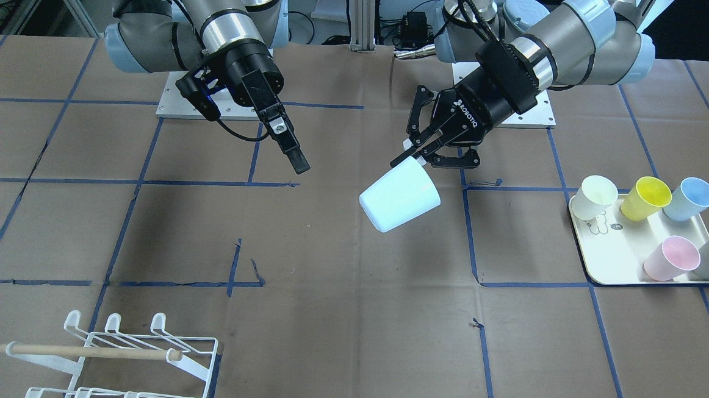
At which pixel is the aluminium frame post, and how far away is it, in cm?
(362, 11), 109.2 cm
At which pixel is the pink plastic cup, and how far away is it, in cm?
(676, 256), 87.3 cm
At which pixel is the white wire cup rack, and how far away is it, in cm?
(155, 373), 74.9 cm
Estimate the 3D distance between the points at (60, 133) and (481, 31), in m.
1.000
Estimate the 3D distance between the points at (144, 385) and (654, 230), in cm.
107.0
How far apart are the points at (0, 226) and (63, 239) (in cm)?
13.8
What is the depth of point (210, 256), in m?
0.867
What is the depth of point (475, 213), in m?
0.950
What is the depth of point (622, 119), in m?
1.113
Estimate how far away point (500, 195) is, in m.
0.978
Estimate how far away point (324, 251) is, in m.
0.884
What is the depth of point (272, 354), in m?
0.777
